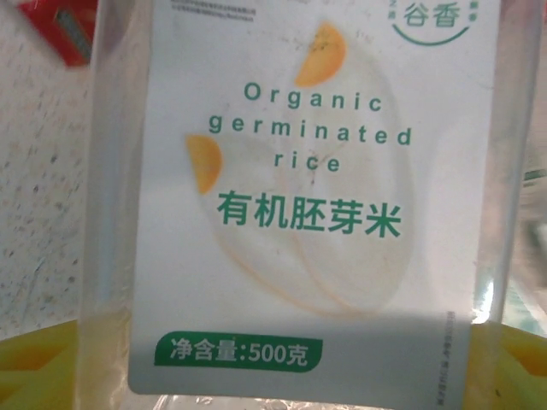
If a caption for this image read 'the green label @ (181,349) is on the left, the green-and-white label @ (318,128) is on the right', would the caption contain an error?
A. yes B. no
B
If this photo were flipped left-to-right, would the green-and-white label @ (318,128) appear to the left or right of the green label @ (181,349)?
A. right B. left
B
